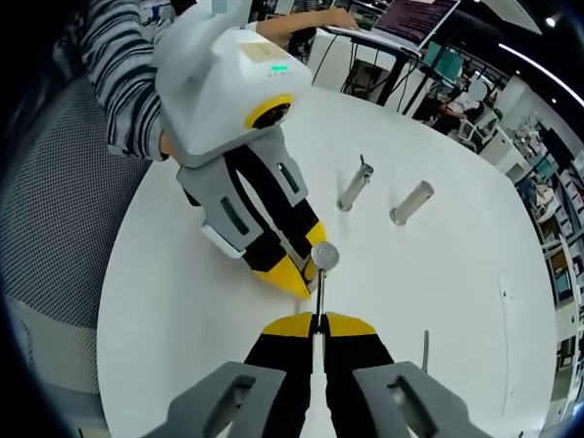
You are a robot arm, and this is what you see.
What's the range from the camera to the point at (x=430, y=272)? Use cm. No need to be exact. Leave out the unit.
21

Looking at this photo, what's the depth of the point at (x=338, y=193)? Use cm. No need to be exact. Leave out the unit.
25

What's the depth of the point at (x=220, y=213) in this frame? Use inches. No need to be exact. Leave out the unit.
5

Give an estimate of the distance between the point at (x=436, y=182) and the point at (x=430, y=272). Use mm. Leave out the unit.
194

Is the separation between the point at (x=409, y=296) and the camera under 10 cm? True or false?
false

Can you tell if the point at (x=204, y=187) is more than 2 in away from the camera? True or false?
true

